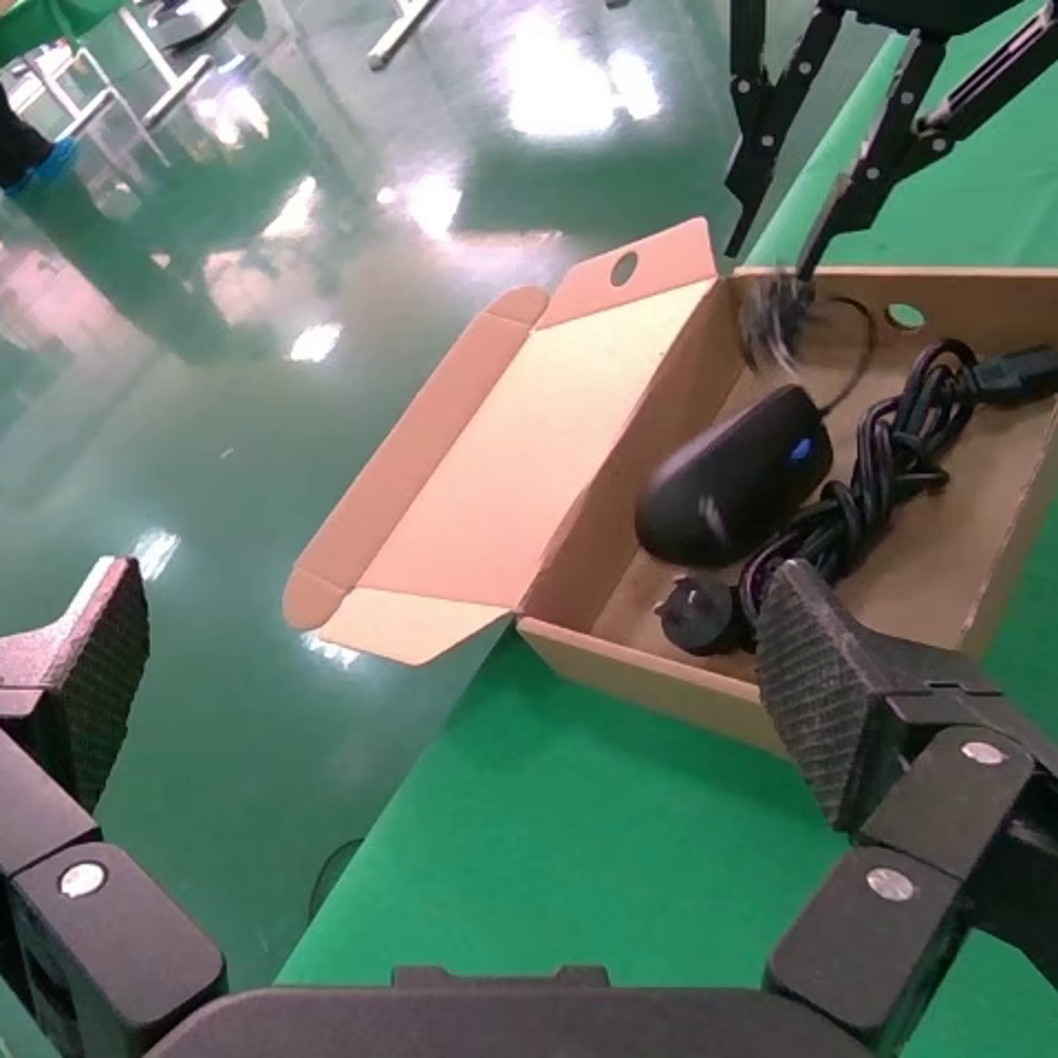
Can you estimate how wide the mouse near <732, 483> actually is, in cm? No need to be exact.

6 centimeters

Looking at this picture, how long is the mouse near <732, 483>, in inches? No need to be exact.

4 inches

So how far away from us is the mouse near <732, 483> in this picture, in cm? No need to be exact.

46 centimeters

